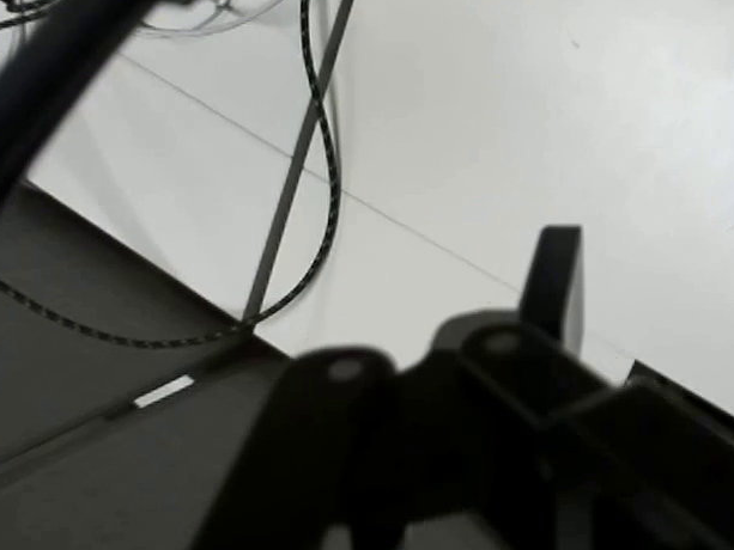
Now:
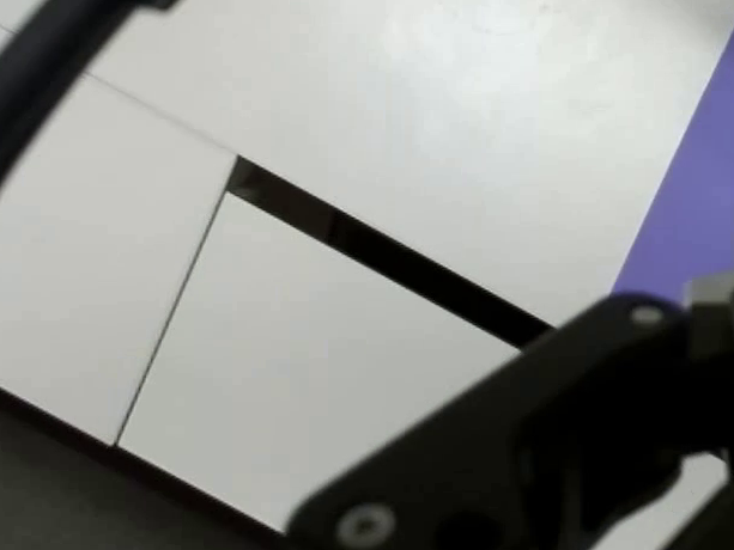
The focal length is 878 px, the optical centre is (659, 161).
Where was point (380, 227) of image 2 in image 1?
[718, 407]
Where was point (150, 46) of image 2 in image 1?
[584, 296]
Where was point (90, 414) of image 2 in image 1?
hidden
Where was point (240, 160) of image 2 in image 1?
[636, 362]
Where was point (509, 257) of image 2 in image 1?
out of view
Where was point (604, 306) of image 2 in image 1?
on the gripper
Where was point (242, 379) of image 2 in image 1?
hidden
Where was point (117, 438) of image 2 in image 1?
hidden
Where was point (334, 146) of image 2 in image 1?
[691, 358]
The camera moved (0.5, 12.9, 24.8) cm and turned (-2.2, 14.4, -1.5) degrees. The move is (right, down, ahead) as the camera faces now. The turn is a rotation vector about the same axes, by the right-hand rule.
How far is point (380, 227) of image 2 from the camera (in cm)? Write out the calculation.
In image 1: (718, 407)
Lens distortion: small
Corrected for the turn = (718, 407) rotated by (2.2, -14.4, 1.5) degrees = (490, 373)
Disparity in y = 373 − 227 = 146 px
Pixels from centre = 373 − 161 = 212 px
Depth = (focal length × move down − pixels from centre × move ahead) ÷ disparity = (878 × 12.9 − 212 × 24.8) ÷ 146 = (11326.2 − 5257.6) ÷ 146 = 6068.6 ÷ 146 = 41.6 cm
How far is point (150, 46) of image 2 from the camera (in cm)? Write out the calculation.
In image 1: (584, 296)
Lens distortion: small
Corrected for the turn = (584, 296) rotated by (2.2, -14.4, 1.5) degrees = (350, 263)
Disparity in y = 263 − 46 = 217 px
Pixels from centre = 263 − 161 = 102 px
Depth = (focal length × move down − pixels from centre × move ahead) ÷ disparity = (878 × 12.9 − 102 × 24.8) ÷ 217 = (11326.2 − 2529.6) ÷ 217 = 8796.6 ÷ 217 = 40.5 cm
